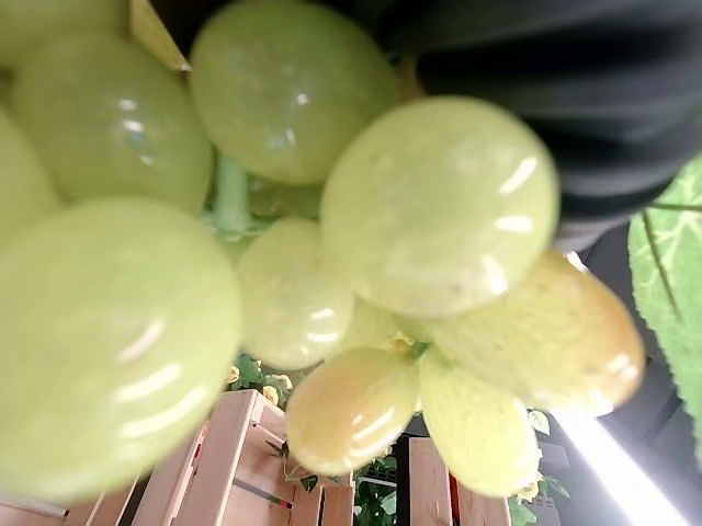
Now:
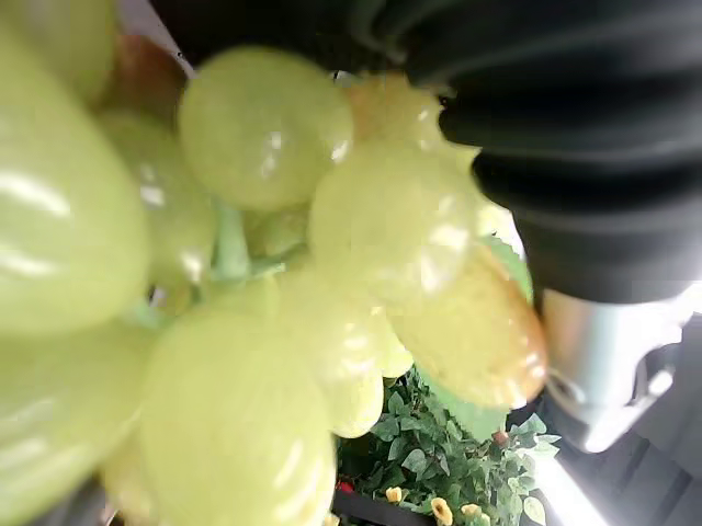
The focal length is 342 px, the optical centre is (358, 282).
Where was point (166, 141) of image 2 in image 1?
moved
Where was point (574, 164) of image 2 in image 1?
on the gripper
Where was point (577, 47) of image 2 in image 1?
on the gripper
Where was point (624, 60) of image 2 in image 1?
on the gripper
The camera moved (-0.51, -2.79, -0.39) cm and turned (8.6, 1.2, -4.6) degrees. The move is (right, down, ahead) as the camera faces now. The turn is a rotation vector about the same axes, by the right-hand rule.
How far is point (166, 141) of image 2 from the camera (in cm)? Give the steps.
In image 1: it moved, so can't triangulate
Depth by eye ≈ 6.8 cm
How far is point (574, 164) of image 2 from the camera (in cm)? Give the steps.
In image 1: it moves with the camera, so can't triangulate
Depth by eye ≈ 7.2 cm
